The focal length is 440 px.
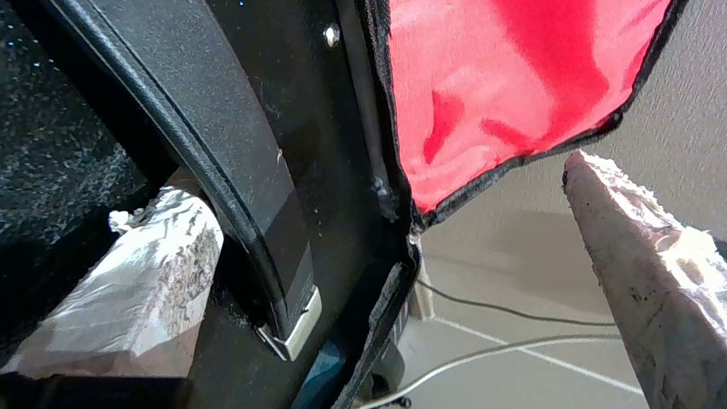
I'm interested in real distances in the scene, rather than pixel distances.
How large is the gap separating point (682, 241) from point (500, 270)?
22.56 inches

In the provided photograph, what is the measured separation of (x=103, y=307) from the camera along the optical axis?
0.074 metres

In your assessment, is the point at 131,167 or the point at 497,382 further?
the point at 497,382

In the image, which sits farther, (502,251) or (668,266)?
(502,251)

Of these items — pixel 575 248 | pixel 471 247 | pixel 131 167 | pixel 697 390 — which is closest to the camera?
pixel 697 390

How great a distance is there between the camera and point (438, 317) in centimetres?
77.0

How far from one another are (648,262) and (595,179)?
27 millimetres

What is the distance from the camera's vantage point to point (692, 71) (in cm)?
28.5

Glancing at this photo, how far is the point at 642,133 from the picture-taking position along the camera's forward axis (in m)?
0.341

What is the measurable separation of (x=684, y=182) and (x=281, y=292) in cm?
36.4

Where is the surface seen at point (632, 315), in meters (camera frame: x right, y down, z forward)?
(0.056, 0.023, 0.092)

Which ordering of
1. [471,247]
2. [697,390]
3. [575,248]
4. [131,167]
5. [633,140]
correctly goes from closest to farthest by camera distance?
[697,390]
[131,167]
[633,140]
[575,248]
[471,247]

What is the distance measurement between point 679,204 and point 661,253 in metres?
0.361

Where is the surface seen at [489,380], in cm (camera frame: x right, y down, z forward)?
(19.7, 27.4, 69.8)

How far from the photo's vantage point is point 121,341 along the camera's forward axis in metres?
0.069

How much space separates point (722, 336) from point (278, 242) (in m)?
0.099

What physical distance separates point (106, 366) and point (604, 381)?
2.505 ft

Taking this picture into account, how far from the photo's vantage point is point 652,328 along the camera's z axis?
0.280 ft

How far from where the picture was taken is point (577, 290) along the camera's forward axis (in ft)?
1.908

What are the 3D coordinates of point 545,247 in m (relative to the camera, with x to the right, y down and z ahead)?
(0.219, 0.051, 0.534)

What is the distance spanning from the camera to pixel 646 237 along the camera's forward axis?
0.089 meters

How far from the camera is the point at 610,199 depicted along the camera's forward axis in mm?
101

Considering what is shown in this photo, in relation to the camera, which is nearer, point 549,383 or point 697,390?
point 697,390
